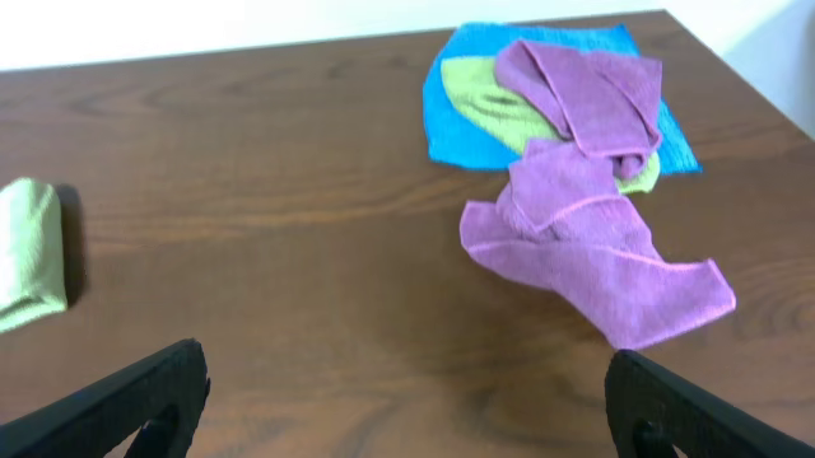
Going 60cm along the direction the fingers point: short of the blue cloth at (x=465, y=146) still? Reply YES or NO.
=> NO.
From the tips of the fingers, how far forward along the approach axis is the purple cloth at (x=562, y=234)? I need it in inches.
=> Still 10.2in.
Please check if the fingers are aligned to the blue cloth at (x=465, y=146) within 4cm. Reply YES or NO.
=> NO.
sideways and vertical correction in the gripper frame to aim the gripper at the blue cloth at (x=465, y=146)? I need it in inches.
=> You'd move 2.6in to the right and 1.6in down.
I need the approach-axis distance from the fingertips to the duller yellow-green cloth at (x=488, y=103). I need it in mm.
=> Something like 425mm.
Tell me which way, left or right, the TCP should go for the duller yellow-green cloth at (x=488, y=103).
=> Right for the duller yellow-green cloth at (x=488, y=103).
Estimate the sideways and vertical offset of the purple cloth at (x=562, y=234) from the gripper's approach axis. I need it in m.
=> Move 0.138m to the right and 0.086m down.
